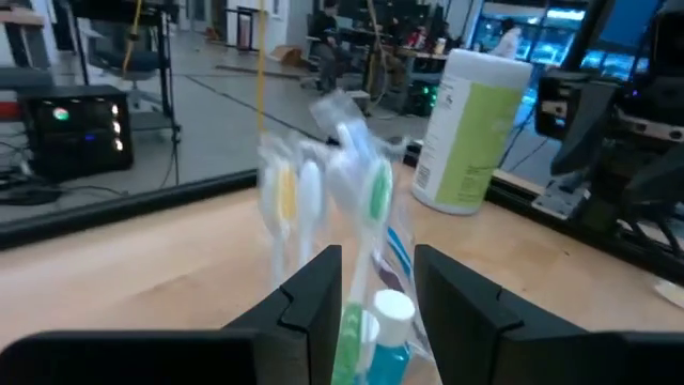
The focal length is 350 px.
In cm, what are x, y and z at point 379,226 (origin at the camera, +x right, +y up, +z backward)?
(1.6, -1.4, -15.8)

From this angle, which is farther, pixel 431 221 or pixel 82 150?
pixel 82 150

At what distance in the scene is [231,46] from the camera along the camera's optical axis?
5.506 metres

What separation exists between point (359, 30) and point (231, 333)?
192.59 inches

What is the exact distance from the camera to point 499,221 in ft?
1.638

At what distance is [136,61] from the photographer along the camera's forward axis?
106.72 inches

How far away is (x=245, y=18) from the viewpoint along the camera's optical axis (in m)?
5.396

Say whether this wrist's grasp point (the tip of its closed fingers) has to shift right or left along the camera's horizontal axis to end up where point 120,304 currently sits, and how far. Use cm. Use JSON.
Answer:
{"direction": "left", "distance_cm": 18.6}

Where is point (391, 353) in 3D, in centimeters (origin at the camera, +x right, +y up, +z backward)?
(2.3, -7.8, -17.0)

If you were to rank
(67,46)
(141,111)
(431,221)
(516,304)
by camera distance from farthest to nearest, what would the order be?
(67,46) → (141,111) → (431,221) → (516,304)

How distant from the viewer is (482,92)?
420 millimetres

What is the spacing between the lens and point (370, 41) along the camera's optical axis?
4.523m

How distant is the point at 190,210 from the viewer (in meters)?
0.402

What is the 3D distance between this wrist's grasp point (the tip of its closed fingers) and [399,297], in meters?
0.084

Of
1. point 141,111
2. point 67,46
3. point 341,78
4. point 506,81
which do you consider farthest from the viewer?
point 341,78

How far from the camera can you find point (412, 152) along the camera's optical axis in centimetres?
66.0

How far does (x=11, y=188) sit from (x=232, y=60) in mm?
4099

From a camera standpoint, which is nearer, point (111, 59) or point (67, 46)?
point (111, 59)

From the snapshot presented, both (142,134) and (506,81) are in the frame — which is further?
(142,134)

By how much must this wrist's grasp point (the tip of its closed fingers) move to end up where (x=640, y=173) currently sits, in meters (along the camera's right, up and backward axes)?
(0.164, 0.032, -0.092)

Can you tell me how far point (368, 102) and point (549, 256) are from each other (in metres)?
4.288

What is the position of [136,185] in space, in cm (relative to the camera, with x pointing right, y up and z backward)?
(-125.9, 6.2, -207.5)

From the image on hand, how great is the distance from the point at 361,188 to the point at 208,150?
2708 mm

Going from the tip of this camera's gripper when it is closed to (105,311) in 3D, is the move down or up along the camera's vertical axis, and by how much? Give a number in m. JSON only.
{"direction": "down", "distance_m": 0.069}

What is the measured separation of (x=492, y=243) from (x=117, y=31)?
10.573 feet

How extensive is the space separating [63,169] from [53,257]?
2214 mm

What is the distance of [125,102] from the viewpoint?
83.24 inches
